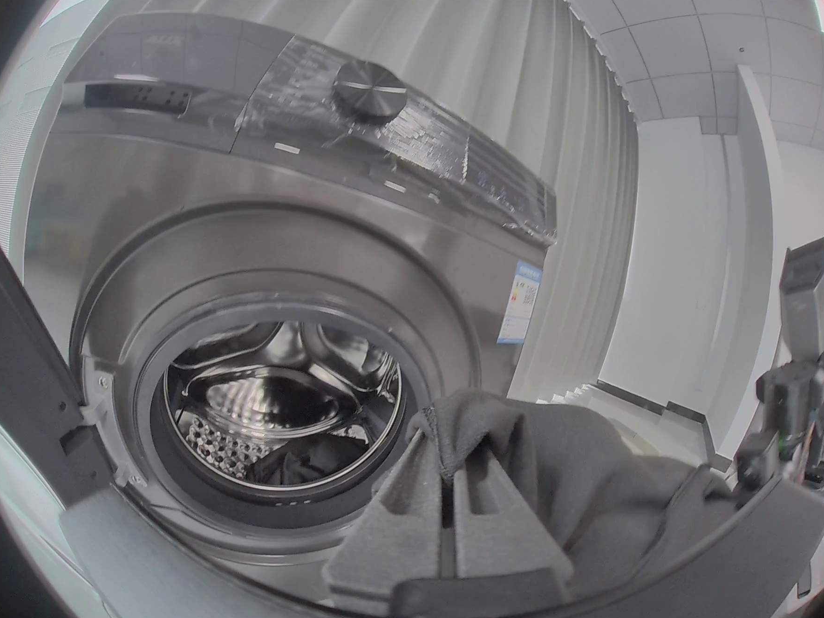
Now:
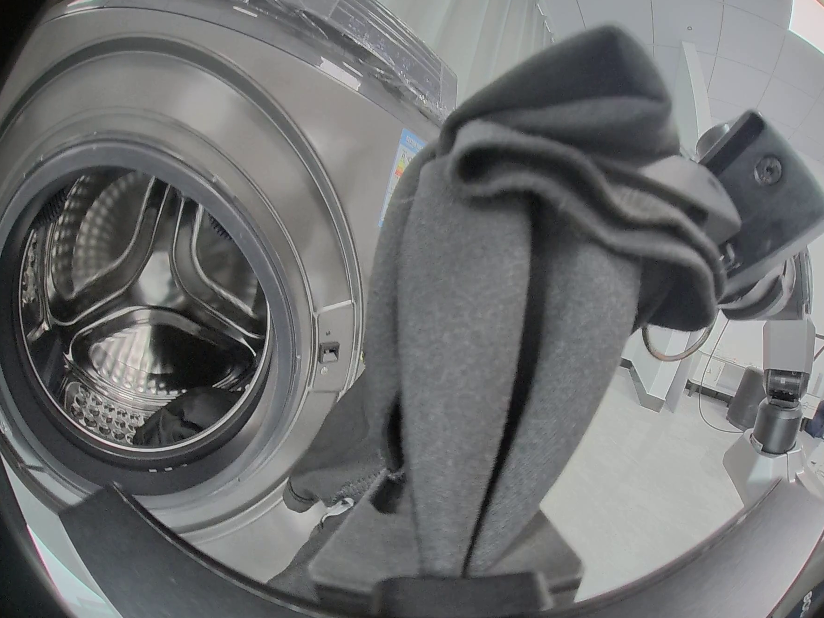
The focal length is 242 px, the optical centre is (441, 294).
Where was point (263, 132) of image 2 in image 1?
[422, 288]
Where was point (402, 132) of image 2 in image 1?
[517, 264]
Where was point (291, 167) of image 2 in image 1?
[441, 311]
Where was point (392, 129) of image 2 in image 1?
[510, 264]
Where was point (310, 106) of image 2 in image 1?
[456, 263]
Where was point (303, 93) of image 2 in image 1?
[451, 254]
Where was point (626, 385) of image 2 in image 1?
[696, 444]
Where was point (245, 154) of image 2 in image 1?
[409, 305]
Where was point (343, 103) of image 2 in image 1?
[478, 255]
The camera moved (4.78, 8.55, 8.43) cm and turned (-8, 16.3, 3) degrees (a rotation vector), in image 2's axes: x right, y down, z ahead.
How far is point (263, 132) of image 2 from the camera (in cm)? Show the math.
Match in image 1: (422, 288)
Lens distortion: too large to triangulate
Depth ≈ 13.2 cm
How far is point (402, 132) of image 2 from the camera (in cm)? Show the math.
Match in image 1: (517, 264)
Lens distortion: too large to triangulate
Depth ≈ 22.1 cm
